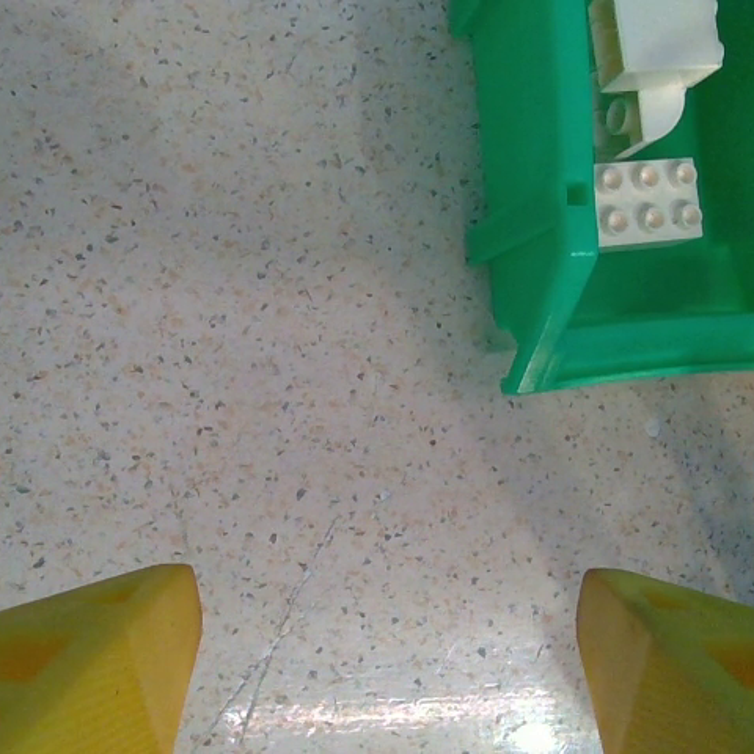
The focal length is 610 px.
1. how much sideways and how much vertical for the gripper to target the studded white brick at [646, 201]
Use centimetres. No need to be exact. Count right and up as positive.
[10, 3]
2. What forward advance puts the fingertips level with the studded white brick at [646, 201]? Use centimetres. No need to be exact.
17
